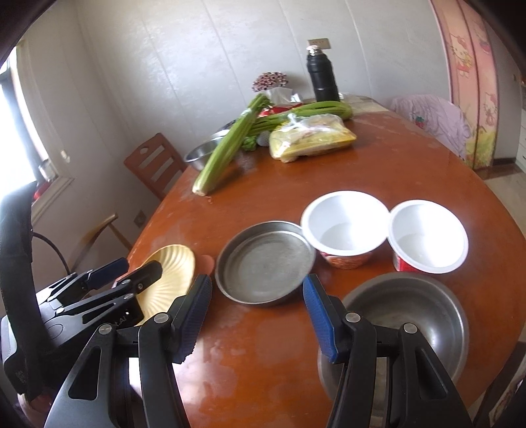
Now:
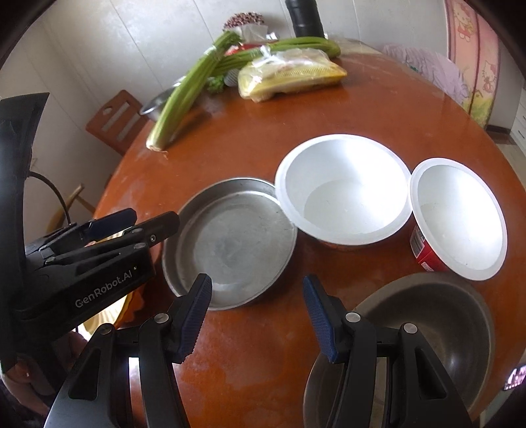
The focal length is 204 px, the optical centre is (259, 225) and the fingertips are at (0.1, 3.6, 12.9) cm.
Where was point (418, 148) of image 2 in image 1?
[408, 195]
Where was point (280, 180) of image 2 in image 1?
[306, 220]
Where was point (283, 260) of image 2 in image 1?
[304, 275]
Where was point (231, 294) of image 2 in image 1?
[268, 298]
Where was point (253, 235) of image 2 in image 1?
[284, 260]
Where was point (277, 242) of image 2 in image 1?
[301, 264]
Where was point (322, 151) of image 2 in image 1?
[333, 202]
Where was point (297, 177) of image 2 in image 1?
[316, 220]
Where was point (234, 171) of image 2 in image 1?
[269, 216]
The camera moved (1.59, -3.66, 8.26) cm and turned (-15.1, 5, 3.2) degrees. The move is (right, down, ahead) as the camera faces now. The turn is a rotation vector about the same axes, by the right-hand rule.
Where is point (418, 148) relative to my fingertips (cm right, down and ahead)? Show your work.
Match in image 1: (408, 195)
Lens distortion: too large to triangulate
Depth by eye ≈ 19.1 cm
Right of the camera ≈ 20.8 cm
Down from the camera ≈ -10.0 cm
From the fingertips = (right, down, depth) − fingertips = (20.8, -10.0, 19.1) − (0.1, 3.6, 12.9) = (20.7, -13.6, 6.2) cm
Would the fingertips close on that exact spot? no
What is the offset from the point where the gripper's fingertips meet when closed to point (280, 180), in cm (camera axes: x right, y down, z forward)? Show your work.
Match in image 1: (306, 220)
Lens distortion: too large to triangulate
Depth by eye ≈ 15.3 cm
Right of the camera ≈ 1.7 cm
Down from the camera ≈ -3.5 cm
From the fingertips = (right, down, depth) − fingertips = (1.7, -3.5, 15.3) − (0.1, 3.6, 12.9) = (1.6, -7.1, 2.4) cm
Would the fingertips close on that exact spot? no
